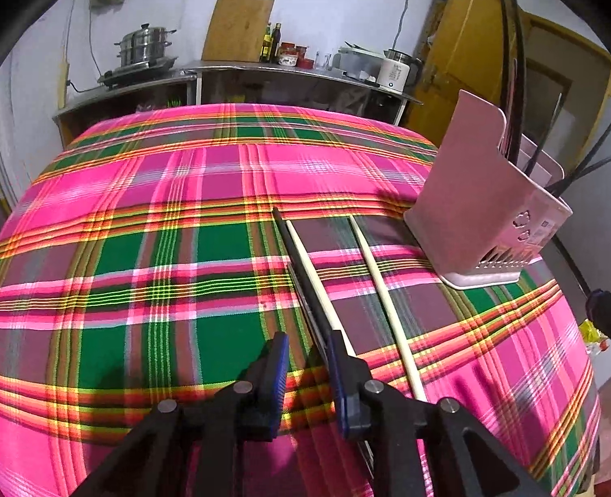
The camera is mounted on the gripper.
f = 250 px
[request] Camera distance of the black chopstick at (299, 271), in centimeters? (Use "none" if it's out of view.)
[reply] 15.8 cm
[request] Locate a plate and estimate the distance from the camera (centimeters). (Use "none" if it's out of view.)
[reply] none
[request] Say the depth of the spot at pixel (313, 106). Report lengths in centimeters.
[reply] 133.3 cm
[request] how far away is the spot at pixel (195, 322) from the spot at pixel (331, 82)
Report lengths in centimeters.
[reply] 153.2 cm
